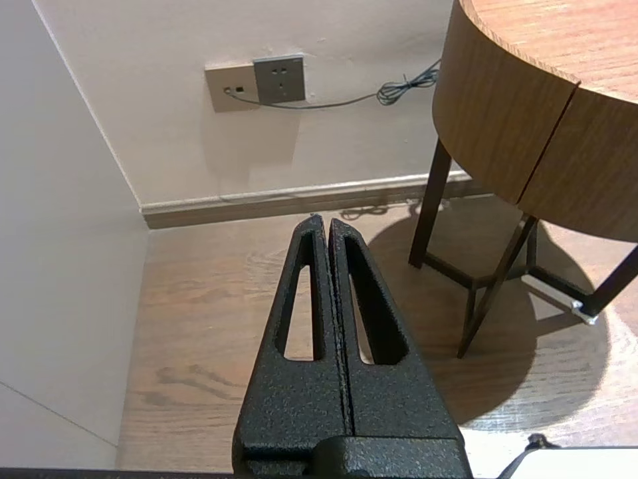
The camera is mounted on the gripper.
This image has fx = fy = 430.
> Looking at this photo, is the spot at (418, 150) farther from the camera than the spot at (546, 420)? Answer yes or no.
Yes.
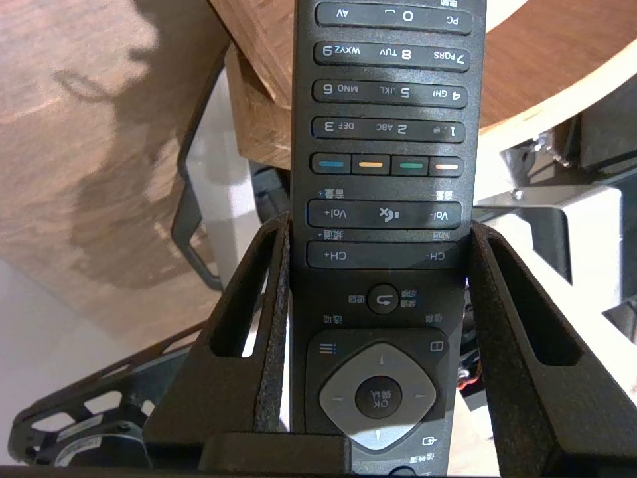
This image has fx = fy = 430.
> Looking at this photo, is the spot at (546, 118) farther from the camera than the spot at (394, 375)? Answer yes or no.
Yes.
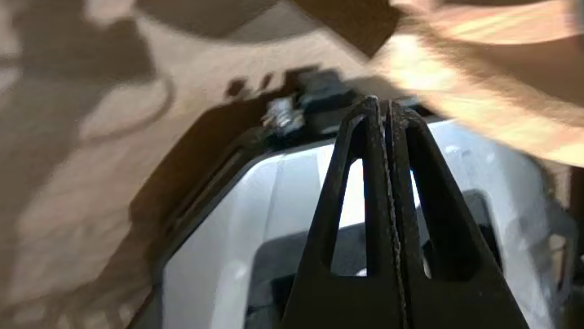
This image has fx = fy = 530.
> Looking at this photo, is the spot at (232, 315) farther from the camera than the spot at (257, 115)? Answer yes or no.
No.
